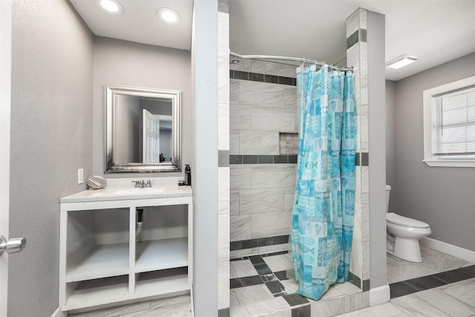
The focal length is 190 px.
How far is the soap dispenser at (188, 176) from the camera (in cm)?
205.3
